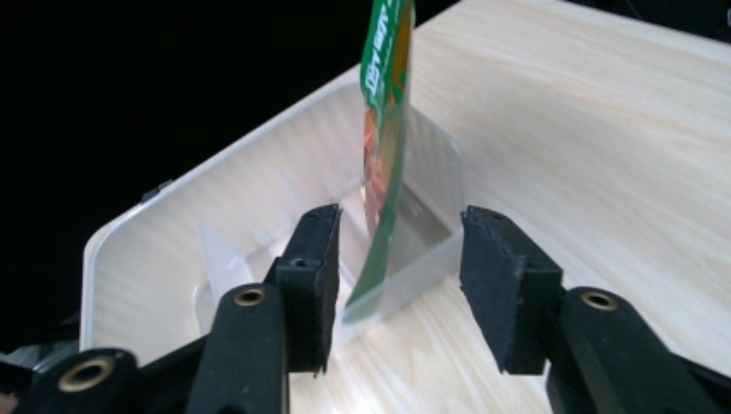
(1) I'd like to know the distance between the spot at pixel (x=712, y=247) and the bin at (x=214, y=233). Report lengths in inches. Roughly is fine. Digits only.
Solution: 13
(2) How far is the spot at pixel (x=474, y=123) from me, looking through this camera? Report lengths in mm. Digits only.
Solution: 347
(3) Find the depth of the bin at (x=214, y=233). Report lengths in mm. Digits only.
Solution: 307
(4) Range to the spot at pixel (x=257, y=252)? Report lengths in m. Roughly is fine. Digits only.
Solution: 0.33
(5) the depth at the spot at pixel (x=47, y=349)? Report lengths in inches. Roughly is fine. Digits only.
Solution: 46
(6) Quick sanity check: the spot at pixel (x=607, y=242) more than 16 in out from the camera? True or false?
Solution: false
